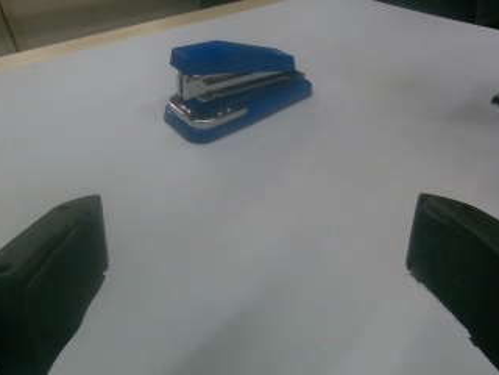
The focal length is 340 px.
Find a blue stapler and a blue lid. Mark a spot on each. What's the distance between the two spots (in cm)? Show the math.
Blue stapler: pixel (240, 82), depth ~ 27.3 cm
Blue lid: pixel (211, 58), depth ~ 23.9 cm
Offset in the image plane ~ 2.4 cm
Depth offset = 27.3 - 23.9 = 3.4 cm
Total distance = sqrt(offset in the image plane**2 + depth offset**2) = sqrt(2.4**2 + 3.4**2) = 4.2 cm
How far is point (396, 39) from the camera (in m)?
0.415
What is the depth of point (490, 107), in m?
0.301
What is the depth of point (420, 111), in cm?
29.4
